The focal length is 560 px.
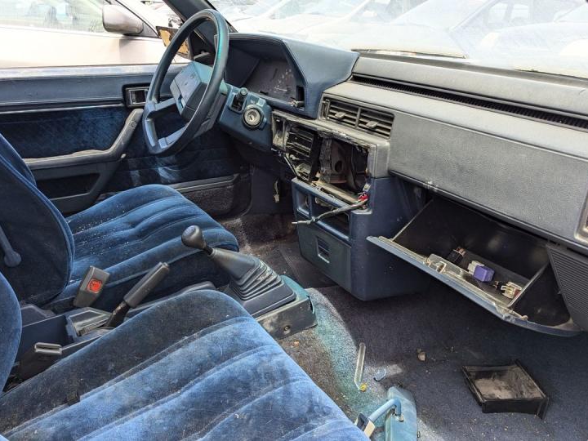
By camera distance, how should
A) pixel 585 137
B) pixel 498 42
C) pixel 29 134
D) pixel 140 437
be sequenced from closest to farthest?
pixel 140 437 < pixel 585 137 < pixel 498 42 < pixel 29 134

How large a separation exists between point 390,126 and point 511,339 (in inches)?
34.9

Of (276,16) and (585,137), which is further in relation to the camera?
(276,16)

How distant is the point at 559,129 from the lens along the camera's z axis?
1183 mm

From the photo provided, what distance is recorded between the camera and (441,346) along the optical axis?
1.93 metres

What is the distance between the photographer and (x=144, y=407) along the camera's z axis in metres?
1.00

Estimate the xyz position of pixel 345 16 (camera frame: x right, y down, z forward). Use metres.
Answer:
(0.19, -0.76, 2.11)

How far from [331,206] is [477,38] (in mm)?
645

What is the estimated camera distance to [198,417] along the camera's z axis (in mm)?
967

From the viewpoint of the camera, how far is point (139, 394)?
1.03 meters

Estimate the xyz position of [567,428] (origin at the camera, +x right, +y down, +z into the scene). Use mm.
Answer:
(775, 590, 1633)

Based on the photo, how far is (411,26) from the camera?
186 centimetres

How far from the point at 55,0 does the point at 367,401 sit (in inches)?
93.8

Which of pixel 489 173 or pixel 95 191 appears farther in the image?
pixel 95 191

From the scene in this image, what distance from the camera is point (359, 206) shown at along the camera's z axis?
1.67m

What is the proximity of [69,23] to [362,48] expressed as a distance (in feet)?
5.01

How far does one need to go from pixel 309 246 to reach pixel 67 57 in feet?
4.79

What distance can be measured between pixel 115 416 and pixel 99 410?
0.04m

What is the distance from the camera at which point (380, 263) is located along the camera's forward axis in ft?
5.81

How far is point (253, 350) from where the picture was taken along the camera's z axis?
111 centimetres

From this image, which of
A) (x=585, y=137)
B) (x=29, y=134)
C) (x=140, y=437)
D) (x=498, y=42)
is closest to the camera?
(x=140, y=437)

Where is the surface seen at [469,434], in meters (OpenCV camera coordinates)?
(0.50, 0.61, 1.61)
